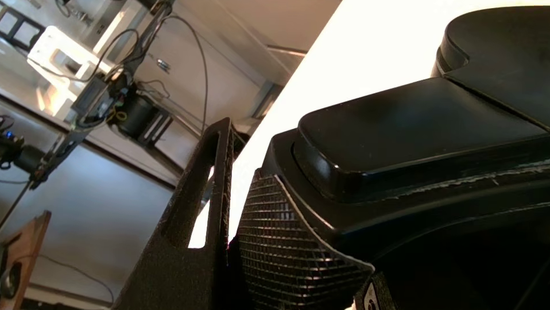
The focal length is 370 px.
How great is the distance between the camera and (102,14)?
1.75 m

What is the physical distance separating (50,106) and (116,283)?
83.5 centimetres

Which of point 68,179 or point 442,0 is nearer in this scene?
point 442,0

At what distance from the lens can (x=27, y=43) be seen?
3.552 ft

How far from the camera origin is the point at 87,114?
3.158 feet

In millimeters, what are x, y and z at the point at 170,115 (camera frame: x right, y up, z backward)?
(-337, 127, -1180)

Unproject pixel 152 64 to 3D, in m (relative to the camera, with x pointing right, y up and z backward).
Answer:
(-0.450, 0.330, -1.340)

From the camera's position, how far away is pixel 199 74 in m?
1.48

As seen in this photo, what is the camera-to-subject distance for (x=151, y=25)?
3.546 feet

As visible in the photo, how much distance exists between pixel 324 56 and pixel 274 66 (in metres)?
1.02

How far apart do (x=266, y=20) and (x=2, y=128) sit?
2.811 feet

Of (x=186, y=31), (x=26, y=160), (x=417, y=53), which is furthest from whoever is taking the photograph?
(x=186, y=31)

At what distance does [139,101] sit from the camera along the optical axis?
112.3cm

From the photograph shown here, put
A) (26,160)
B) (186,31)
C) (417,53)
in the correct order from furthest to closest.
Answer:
(186,31) → (26,160) → (417,53)

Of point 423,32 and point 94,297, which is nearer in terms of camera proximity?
point 423,32

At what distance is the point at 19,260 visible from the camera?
966 millimetres

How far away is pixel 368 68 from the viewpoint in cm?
42.6

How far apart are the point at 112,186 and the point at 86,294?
510mm

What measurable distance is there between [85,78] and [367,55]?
3.164ft

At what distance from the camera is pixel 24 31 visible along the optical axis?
1.05 metres

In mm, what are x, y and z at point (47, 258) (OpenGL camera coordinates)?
(-917, -418, -1443)

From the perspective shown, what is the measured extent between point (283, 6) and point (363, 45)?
0.56m

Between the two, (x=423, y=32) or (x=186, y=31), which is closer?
(x=423, y=32)
